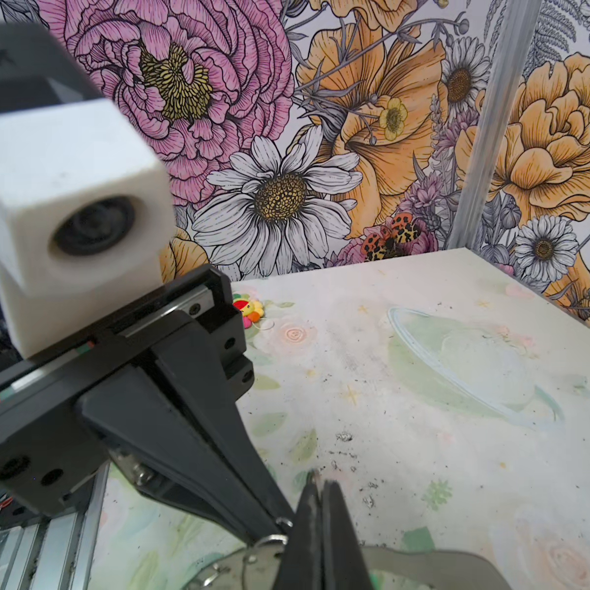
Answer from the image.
Query: Going by the picture from the wrist, should the gripper shift up or shift down to point at the plate near (x=426, y=562)? Answer in a sentence.
Result: It has to go down to point at the plate near (x=426, y=562).
Query: From the wrist camera, does the plate near (x=426, y=562) show up left or right of the gripper? Answer in a sentence.
Result: That's right.
Query: Looking down the gripper's axis, how far ahead of the tips is the plate near (x=426, y=562)? Tell me briefly.
Result: Close to 3.9 inches.
